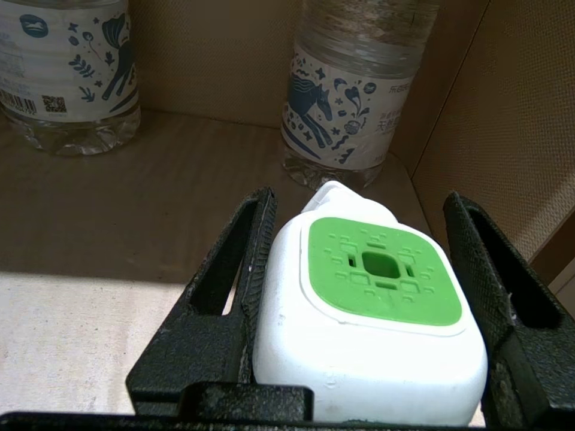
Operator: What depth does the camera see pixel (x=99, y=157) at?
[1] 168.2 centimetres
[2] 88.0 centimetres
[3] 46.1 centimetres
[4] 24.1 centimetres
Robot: 4
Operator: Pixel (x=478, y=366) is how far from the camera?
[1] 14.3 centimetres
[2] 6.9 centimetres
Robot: 2
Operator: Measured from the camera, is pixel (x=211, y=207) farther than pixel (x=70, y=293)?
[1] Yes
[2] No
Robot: 1
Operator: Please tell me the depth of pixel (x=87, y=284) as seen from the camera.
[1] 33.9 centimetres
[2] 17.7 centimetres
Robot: 2
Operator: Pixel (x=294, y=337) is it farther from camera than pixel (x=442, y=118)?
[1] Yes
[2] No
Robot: 2
